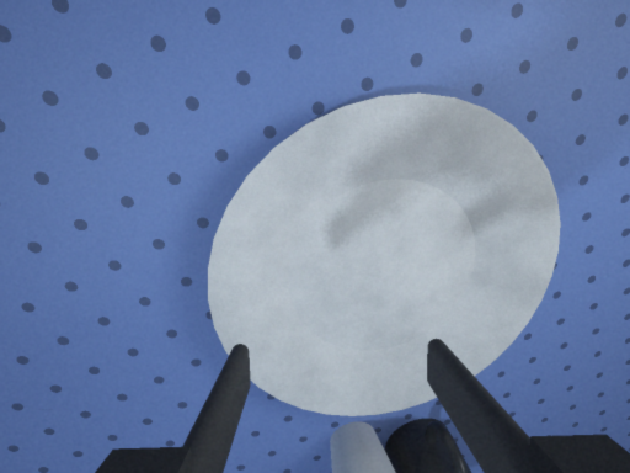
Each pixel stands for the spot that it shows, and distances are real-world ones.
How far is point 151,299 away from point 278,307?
9.2cm

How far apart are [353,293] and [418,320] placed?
0.221 feet

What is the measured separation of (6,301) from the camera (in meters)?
0.24

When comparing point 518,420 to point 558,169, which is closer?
point 558,169

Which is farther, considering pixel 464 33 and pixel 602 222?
pixel 602 222

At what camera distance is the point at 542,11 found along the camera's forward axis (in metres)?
0.22

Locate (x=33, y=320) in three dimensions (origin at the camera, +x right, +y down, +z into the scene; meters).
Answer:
(-0.198, 0.059, 0.245)

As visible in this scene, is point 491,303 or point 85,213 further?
point 491,303

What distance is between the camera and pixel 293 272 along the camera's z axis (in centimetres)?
25.8

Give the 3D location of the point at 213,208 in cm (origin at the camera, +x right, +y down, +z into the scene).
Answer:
(-6.8, -1.9, 23.3)

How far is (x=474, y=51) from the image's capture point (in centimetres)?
21.9

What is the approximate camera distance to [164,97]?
0.664ft

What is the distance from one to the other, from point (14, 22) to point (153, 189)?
10.4cm

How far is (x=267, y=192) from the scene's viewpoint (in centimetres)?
21.6

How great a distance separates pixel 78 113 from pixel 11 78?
0.03m

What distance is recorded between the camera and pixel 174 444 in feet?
1.03

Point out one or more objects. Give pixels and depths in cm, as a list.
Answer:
- plate (383, 251): 26.3 cm

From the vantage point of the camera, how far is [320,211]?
9.51 inches
